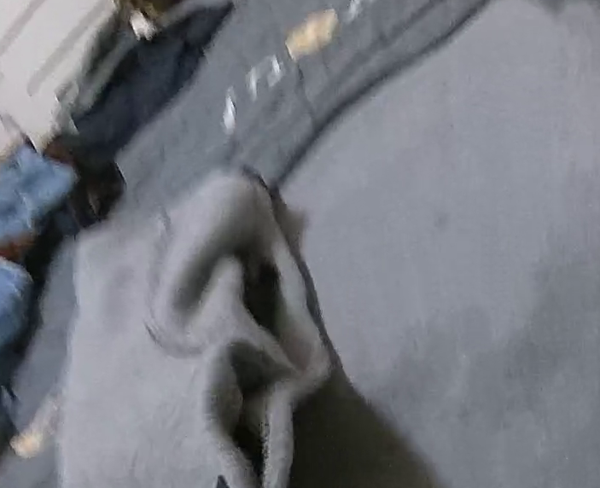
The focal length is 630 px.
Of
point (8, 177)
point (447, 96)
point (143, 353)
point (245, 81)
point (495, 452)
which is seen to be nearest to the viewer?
point (495, 452)

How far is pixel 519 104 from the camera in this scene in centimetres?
23.7

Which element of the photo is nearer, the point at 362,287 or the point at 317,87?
the point at 362,287

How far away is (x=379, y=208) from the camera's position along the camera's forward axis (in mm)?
271

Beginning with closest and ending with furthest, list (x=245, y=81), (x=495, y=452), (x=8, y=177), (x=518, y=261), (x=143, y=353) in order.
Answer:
(x=495, y=452) → (x=518, y=261) → (x=143, y=353) → (x=245, y=81) → (x=8, y=177)

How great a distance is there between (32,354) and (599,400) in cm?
53.8

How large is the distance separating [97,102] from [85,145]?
0.187 meters

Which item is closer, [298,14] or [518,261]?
[518,261]

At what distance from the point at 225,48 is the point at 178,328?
0.638 m

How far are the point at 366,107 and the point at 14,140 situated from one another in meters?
2.013

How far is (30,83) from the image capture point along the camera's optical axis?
189.0 centimetres

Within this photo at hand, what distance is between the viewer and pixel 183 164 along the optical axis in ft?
1.935

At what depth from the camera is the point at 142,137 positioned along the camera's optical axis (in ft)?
2.576

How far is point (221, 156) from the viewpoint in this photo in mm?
521

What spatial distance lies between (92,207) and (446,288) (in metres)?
0.519

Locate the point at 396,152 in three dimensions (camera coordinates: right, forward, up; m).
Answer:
(0.044, 0.289, 0.043)

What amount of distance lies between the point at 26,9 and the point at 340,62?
1.661 m

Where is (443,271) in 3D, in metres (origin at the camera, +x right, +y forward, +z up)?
(0.049, 0.216, -0.009)

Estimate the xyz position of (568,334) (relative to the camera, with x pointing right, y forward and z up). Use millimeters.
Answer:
(74, 161, -23)

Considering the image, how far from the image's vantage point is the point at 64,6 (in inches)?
68.81

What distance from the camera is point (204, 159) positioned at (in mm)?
551

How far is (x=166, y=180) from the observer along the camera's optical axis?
59.0 centimetres

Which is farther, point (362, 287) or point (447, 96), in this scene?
point (447, 96)
